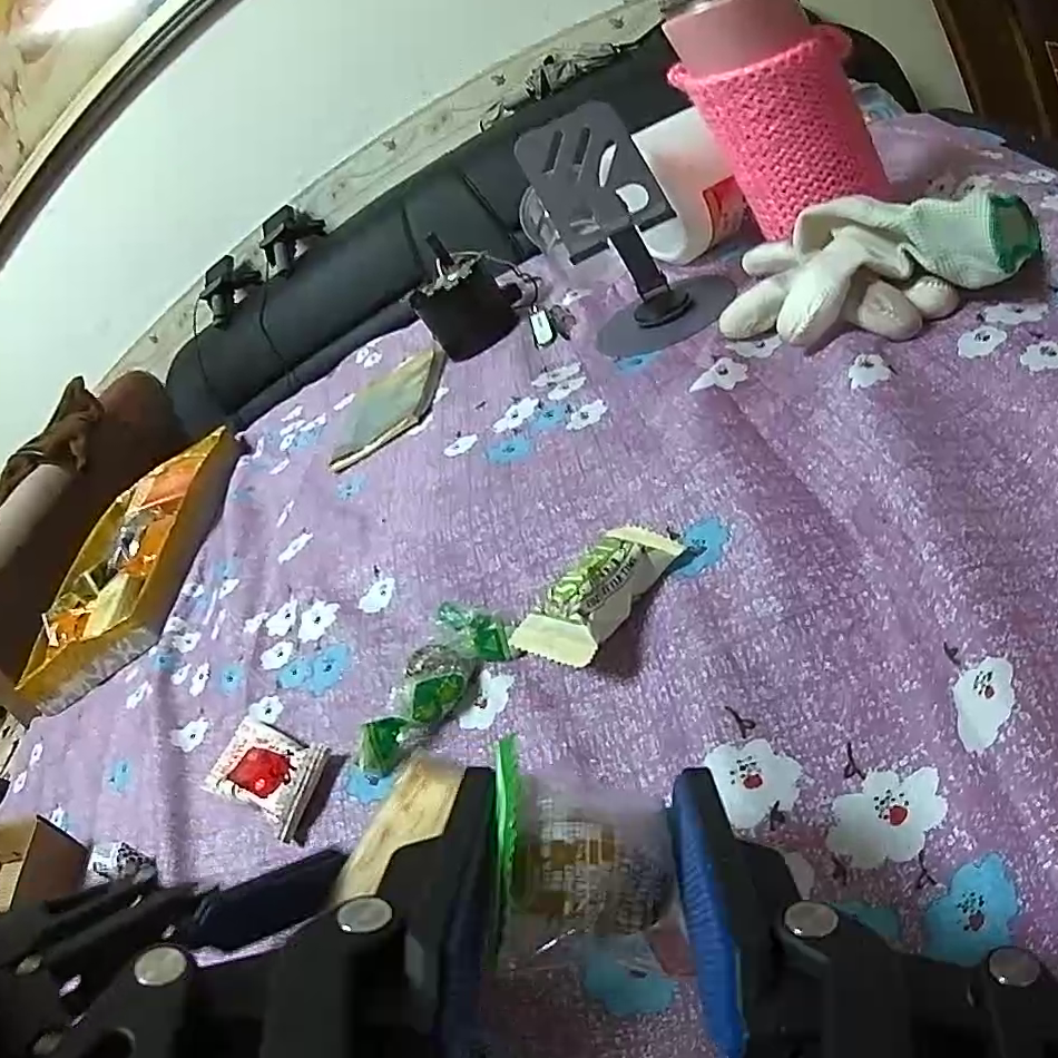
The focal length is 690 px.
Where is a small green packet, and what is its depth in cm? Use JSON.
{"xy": [598, 590], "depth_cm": 19.9}
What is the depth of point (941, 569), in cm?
15.4
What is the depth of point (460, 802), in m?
0.107
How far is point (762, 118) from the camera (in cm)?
24.0
